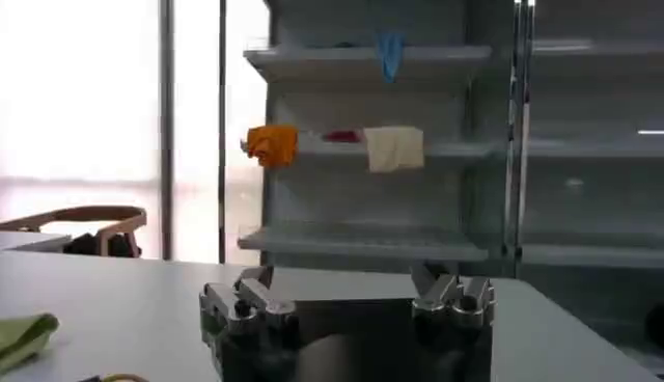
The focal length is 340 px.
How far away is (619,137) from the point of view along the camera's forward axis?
1.206 m

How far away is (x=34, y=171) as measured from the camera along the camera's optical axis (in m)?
2.116

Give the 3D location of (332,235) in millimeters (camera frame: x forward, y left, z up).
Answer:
(1371, 14, -148)

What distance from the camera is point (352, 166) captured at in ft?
5.165

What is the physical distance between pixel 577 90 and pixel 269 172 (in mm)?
1267

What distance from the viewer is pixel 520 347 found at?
0.407 meters

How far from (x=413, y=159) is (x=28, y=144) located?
2366 millimetres

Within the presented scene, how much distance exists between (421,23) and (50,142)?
7.387 ft

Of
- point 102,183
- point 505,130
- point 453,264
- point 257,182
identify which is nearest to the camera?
point 505,130

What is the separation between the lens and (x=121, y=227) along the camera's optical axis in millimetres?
1630

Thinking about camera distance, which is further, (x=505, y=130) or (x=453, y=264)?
(x=453, y=264)

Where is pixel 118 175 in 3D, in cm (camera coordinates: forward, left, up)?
(203.6, 129.8, 13.0)

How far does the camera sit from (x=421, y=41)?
1.542m

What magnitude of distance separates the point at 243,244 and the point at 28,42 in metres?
2.021

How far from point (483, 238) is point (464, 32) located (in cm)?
91.3

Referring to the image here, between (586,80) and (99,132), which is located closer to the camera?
(586,80)

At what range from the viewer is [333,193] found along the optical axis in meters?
1.596

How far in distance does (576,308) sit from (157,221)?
2125 millimetres

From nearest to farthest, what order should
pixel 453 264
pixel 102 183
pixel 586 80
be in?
pixel 586 80 → pixel 453 264 → pixel 102 183

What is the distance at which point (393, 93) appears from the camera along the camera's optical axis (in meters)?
1.559

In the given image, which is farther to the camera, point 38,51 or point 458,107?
point 38,51

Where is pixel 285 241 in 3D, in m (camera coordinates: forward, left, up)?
(1.273, 0.186, -0.160)

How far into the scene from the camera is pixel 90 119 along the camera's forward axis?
6.673 feet
